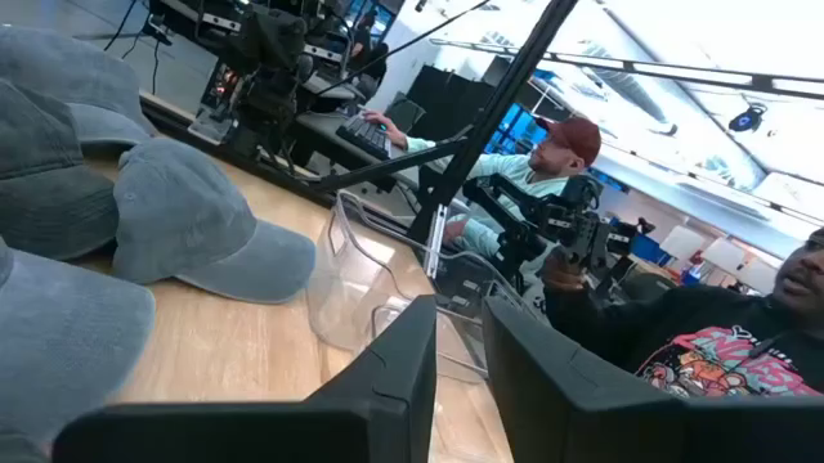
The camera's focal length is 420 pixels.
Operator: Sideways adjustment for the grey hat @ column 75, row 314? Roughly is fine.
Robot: Left 8 inches.
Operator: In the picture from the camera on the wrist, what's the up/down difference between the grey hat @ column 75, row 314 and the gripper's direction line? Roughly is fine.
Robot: Down 3 inches.
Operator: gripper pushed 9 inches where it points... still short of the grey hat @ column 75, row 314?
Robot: Nope.
